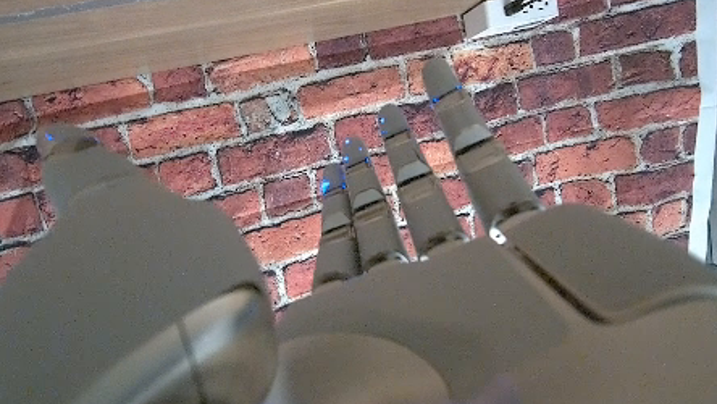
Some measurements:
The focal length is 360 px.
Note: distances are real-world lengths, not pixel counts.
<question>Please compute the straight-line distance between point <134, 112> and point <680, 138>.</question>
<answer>103.8 cm</answer>
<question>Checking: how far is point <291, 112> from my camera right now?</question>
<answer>61.1 cm</answer>
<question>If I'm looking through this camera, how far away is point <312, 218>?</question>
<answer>63.4 cm</answer>
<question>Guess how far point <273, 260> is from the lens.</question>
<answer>62.0 cm</answer>
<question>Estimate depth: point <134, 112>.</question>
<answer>56.1 cm</answer>
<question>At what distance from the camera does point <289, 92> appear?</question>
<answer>60.9 cm</answer>
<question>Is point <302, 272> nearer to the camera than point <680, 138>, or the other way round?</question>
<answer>Point <302, 272></answer>
